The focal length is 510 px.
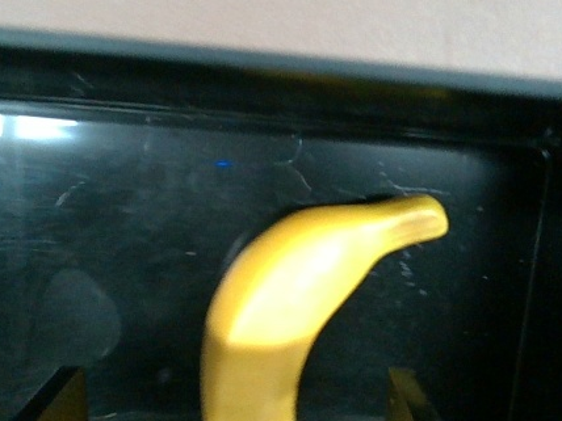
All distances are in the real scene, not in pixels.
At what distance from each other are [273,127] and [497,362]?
0.457 feet

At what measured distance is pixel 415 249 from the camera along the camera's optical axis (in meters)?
0.212

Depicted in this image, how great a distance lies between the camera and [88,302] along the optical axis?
20.5cm

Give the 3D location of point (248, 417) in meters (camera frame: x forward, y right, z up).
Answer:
(0.175, -0.011, -0.071)

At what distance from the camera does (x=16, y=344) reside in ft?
0.674

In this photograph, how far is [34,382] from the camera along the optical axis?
0.208 metres

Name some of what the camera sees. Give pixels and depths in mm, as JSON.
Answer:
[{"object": "banana", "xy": [277, 332], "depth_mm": 174}]

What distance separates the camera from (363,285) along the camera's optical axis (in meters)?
0.212

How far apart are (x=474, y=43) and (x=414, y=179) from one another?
59 millimetres

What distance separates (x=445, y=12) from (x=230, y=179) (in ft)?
0.353

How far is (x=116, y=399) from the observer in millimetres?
211

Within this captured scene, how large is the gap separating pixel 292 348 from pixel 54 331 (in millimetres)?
101

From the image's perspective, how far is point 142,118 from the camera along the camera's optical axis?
196 mm

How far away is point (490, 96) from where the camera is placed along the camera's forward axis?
0.449ft

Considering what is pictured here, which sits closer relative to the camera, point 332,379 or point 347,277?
point 347,277

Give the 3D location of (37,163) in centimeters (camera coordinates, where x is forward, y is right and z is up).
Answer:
(19.6, -9.5, 1.9)

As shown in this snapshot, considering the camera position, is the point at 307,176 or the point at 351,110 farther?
the point at 307,176
